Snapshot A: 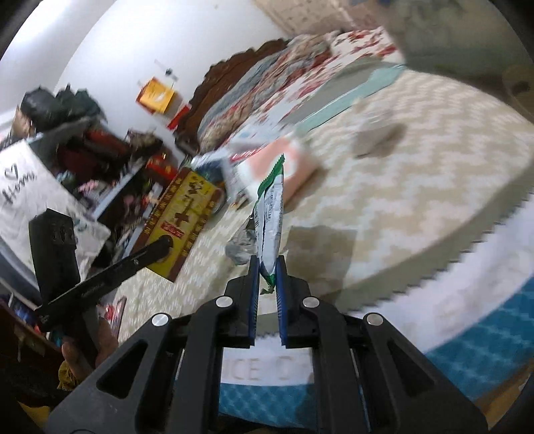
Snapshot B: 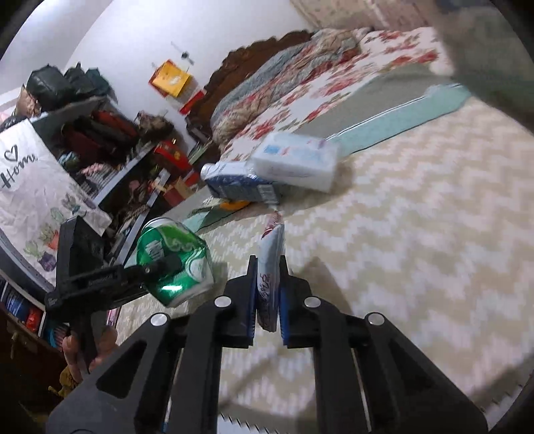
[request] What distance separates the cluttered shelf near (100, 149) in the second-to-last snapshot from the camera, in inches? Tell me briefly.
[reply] 56.3 inches.
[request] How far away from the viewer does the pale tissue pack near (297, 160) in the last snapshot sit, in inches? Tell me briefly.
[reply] 7.9 inches from the camera.
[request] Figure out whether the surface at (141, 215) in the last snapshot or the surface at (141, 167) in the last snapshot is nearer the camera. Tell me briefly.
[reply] That would be the surface at (141, 215) in the last snapshot.
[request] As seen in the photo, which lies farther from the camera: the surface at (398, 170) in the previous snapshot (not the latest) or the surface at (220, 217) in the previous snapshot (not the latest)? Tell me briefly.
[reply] The surface at (220, 217) in the previous snapshot (not the latest) is more distant.
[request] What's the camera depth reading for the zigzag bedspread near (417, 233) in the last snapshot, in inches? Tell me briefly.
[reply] Roughly 4.9 inches from the viewpoint.
